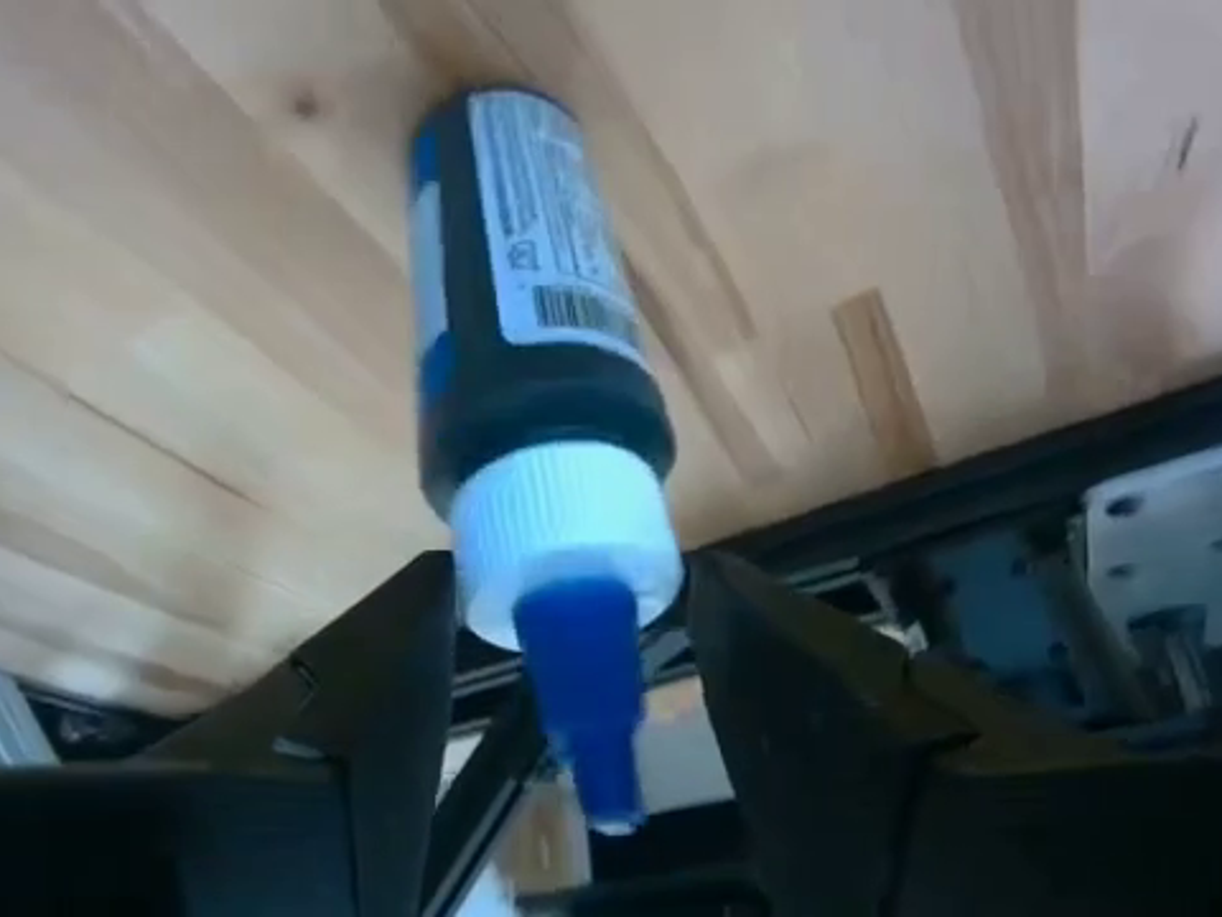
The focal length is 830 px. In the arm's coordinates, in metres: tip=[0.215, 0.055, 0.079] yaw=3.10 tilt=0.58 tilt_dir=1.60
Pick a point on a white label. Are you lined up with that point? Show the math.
White label: at (563, 301)
Spot straight below the gripper: (593, 594)
Offset right in the picture ≈ -0.002 m
Offset up in the picture ≈ 0.019 m
Picture right, in the arm's axes = (cos(yaw), sin(yaw)) = (cos(3.10), sin(3.10)) = (-0.999, 0.042)
Picture up, in the arm's axes = (-sin(yaw), cos(yaw)) = (-0.042, -0.999)
Move = offset right * picture right + offset up * picture up = -0.002 * (-0.999, 0.042) + 0.019 * (-0.042, -0.999) = (0.001, -0.019) m
Goal = tip + move = (0.215, 0.055) + (0.001, -0.019) = (0.216, 0.036) m
Distance to move = sqrt(0.001^2 + (-0.019)^2) = 0.019 m
Lined up (within 0.02 m)? 0.019 < 0.02, so yes
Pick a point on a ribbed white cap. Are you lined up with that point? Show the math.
Ribbed white cap: at (558, 518)
Spot straight below the gripper: (593, 594)
Offset right in the picture ≈ -0.006 m
Offset up in the picture ≈ 0.017 m
Picture right, in the arm's axes = (cos(yaw), sin(yaw)) = (cos(3.10), sin(3.10)) = (-0.999, 0.042)
Picture up, in the arm's axes = (-sin(yaw), cos(yaw)) = (-0.042, -0.999)
Move = offset right * picture right + offset up * picture up = -0.006 * (-0.999, 0.042) + 0.017 * (-0.042, -0.999) = (0.005, -0.017) m
Goal = tip + move = (0.215, 0.055) + (0.005, -0.017) = (0.220, 0.038) m
Distance to move = sqrt(0.005^2 + (-0.017)^2) = 0.018 m
Lined up (within 0.02 m)? 0.018 < 0.02, so yes
